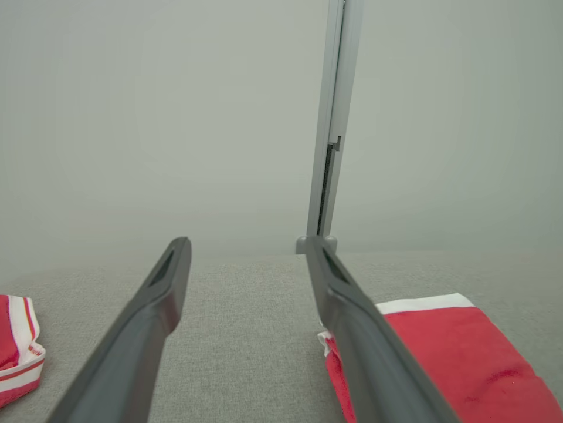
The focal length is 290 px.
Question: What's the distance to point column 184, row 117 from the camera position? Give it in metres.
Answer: 0.63 meters

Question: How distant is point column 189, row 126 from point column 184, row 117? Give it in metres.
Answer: 0.02 meters

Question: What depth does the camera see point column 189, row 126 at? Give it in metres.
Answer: 0.64 meters

